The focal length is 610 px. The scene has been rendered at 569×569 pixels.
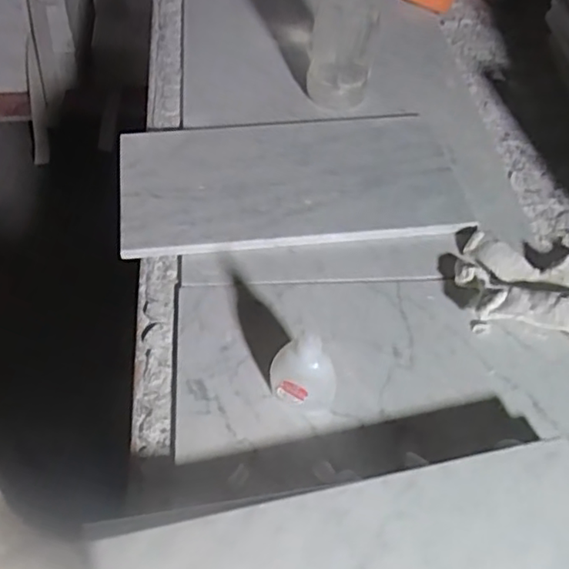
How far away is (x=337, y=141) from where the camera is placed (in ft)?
1.981

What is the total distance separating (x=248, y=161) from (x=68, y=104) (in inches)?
48.14

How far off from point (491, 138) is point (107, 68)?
4.320 ft

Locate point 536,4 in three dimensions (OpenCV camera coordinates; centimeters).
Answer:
(30.3, -33.9, 78.4)

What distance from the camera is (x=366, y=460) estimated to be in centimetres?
40.9

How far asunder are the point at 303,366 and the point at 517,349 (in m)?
0.184

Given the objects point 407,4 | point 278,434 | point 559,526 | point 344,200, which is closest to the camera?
point 559,526

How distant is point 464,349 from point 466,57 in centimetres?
42.1

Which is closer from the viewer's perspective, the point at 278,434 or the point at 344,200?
the point at 278,434

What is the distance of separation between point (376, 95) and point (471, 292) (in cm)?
26.7

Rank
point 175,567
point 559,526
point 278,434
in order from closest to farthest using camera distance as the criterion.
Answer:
point 175,567 < point 559,526 < point 278,434

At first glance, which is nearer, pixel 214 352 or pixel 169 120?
pixel 214 352

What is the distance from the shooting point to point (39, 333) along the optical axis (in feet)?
5.205

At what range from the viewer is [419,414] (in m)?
0.436

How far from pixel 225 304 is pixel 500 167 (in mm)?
315

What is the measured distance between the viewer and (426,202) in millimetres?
555

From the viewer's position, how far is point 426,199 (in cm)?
55.7

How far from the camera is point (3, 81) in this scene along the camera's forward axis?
1.590 metres

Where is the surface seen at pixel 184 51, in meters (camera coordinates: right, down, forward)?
(-0.118, -0.268, 0.711)

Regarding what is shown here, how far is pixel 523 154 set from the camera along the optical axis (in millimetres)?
640

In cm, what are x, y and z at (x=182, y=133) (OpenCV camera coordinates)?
(-10.2, -14.7, 60.0)

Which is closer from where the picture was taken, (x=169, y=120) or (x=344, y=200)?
(x=344, y=200)

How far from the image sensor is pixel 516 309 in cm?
46.8
